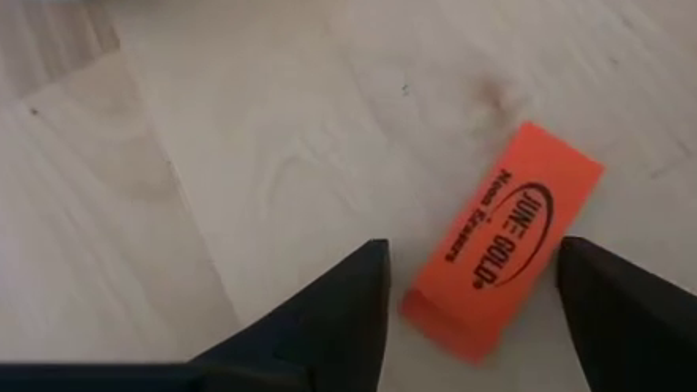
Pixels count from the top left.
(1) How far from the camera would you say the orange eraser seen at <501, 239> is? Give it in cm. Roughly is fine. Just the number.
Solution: 10
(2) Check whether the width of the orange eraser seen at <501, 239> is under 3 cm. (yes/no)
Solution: Yes
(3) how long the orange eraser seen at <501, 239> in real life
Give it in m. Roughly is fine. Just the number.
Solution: 0.05
